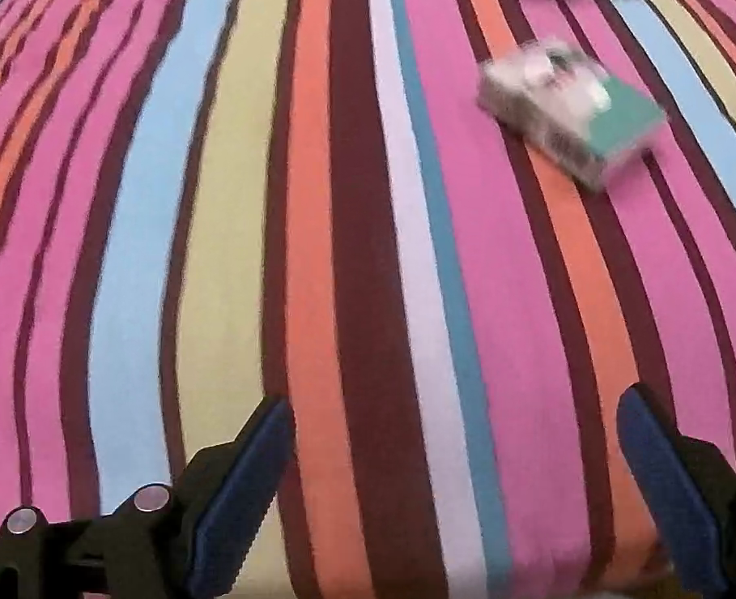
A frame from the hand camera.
Is the striped bed seen at (259, 203) or is the point at (296, 355) the farther one from the camera? -> the striped bed seen at (259, 203)
Give the depth of the point at (342, 186) relative to the camera. -> around 18.9 cm
From the camera, how far is the point at (80, 194)? -> around 19.6 cm
need distance the point at (284, 149) to the striped bed seen at (259, 203) -> around 2.8 cm
how far away is the green-and-white box seen at (572, 117) from the camera in this shot -> around 17.3 cm
Report the depth value at the point at (692, 262). -> around 16.7 cm
Is the point at (550, 225) in excess of 9 cm from the lens? -> yes
